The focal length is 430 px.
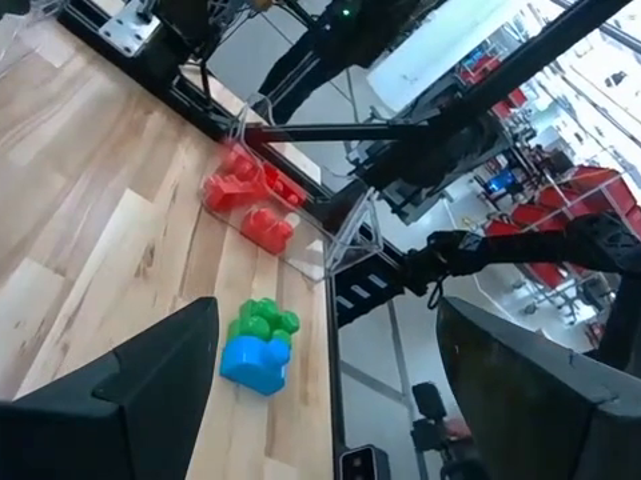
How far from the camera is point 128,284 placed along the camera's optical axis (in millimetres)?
396

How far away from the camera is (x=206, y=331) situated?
0.298ft

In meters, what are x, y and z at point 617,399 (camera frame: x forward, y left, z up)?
(0.063, -0.042, -0.022)

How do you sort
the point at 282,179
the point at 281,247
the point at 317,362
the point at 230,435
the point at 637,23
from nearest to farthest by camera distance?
the point at 230,435 < the point at 317,362 < the point at 281,247 < the point at 282,179 < the point at 637,23

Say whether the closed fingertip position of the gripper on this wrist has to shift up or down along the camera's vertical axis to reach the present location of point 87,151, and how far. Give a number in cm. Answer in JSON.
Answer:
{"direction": "up", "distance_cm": 11.6}

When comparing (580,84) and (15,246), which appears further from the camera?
(580,84)

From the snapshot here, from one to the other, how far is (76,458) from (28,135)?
1.504ft

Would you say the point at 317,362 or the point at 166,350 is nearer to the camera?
the point at 166,350

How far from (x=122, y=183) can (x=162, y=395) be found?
0.446m

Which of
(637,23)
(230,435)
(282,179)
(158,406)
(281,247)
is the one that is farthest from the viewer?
(637,23)

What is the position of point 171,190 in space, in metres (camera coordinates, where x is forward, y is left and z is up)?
(0.518, 0.182, 0.061)

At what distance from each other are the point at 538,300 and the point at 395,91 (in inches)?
107.17

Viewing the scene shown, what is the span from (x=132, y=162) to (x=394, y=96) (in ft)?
15.867

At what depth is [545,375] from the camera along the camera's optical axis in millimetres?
71

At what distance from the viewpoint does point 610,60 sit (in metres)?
4.515

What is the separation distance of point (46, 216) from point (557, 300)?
4.957 m

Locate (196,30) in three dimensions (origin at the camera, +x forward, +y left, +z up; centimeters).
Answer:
(55.7, 16.2, 27.6)

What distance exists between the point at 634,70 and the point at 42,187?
5424 millimetres

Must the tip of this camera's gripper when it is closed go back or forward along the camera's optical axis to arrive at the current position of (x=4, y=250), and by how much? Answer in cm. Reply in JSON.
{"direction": "forward", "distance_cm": 21.5}

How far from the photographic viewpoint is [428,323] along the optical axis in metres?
3.185

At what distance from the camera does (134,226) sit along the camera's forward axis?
44.0cm

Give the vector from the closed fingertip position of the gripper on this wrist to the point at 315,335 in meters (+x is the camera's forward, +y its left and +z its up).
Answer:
(0.460, 0.010, -0.106)

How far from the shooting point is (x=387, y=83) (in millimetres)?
4923

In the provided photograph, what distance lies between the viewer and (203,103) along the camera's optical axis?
648 millimetres

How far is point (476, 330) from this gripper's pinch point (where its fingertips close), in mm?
35

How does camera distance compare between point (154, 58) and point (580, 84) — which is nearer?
point (154, 58)

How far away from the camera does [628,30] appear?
4407mm
